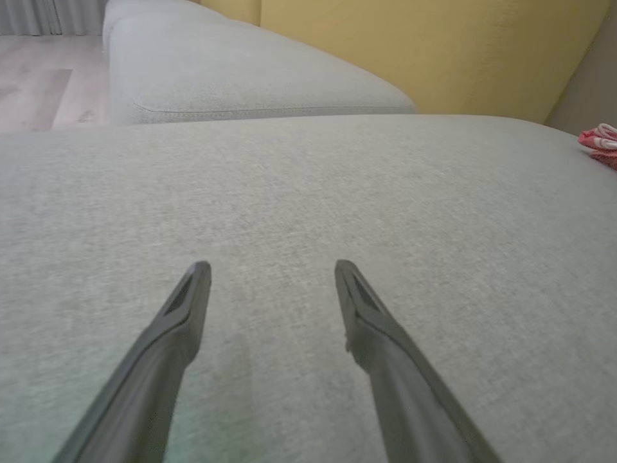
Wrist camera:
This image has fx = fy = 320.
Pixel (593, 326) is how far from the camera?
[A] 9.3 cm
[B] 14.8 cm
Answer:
B
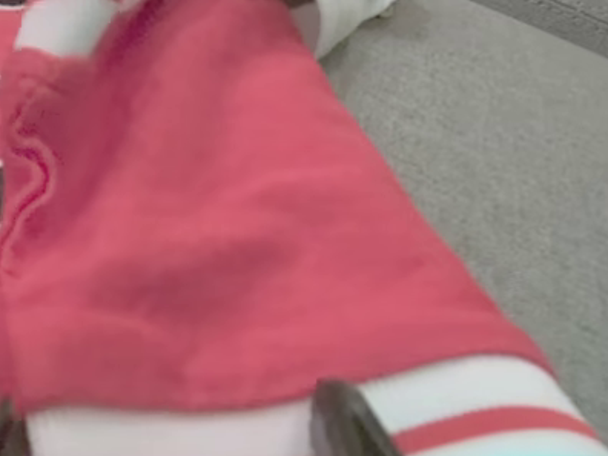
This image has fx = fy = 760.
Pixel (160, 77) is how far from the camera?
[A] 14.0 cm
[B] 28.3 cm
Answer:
A
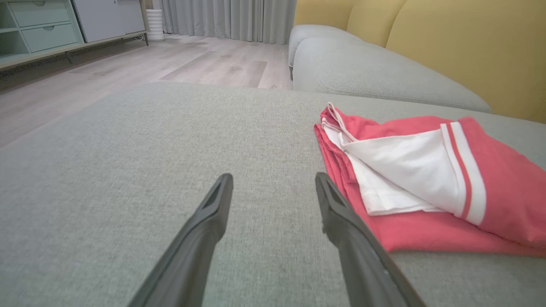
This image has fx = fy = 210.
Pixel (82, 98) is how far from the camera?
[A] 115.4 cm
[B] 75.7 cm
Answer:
A
